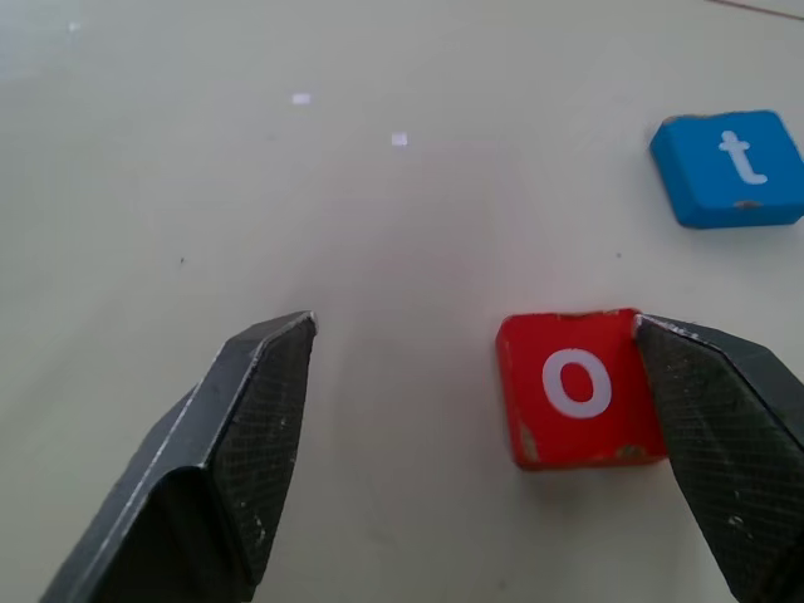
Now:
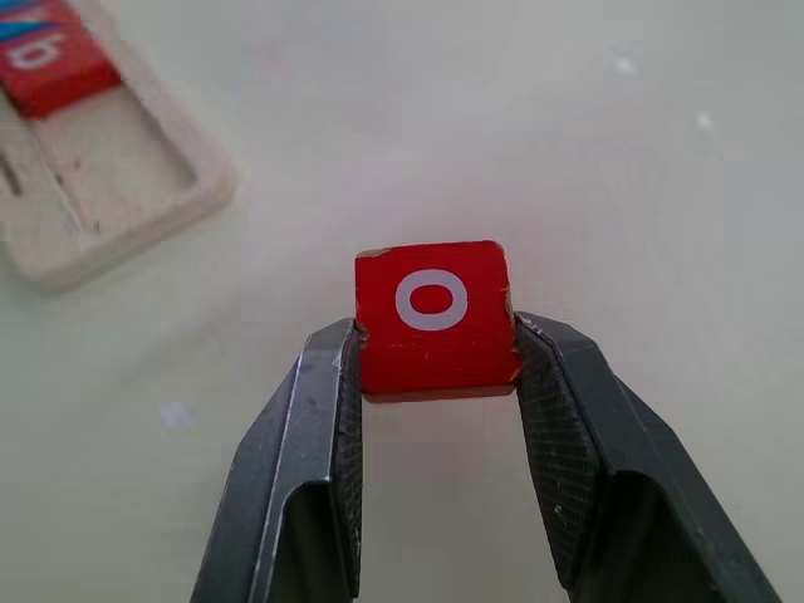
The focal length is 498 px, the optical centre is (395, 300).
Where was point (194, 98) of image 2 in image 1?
out of view
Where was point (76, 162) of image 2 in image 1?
out of view
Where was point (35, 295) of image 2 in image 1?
out of view
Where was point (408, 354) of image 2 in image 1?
moved
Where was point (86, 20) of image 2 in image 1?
out of view
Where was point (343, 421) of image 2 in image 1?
on the gripper
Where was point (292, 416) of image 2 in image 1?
on the gripper
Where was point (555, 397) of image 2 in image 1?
on the gripper
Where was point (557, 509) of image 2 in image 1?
on the gripper
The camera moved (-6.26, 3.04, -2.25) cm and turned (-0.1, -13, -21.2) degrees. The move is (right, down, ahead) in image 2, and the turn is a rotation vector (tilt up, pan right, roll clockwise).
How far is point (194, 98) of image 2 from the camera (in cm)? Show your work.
Match in image 1: out of view, so can't triangulate
Depth by eye ≈ 15.6 cm
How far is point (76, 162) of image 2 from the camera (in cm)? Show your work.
Match in image 1: out of view, so can't triangulate
Depth by eye ≈ 14.6 cm
